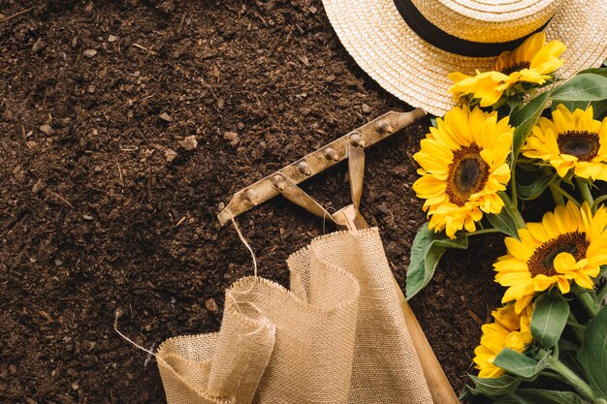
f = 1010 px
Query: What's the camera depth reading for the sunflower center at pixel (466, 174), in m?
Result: 1.17m.
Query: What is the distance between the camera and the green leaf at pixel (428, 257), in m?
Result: 1.23m.
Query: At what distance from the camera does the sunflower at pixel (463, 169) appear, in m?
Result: 1.17m.
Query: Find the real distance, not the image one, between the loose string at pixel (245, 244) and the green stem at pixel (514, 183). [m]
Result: 0.33m.
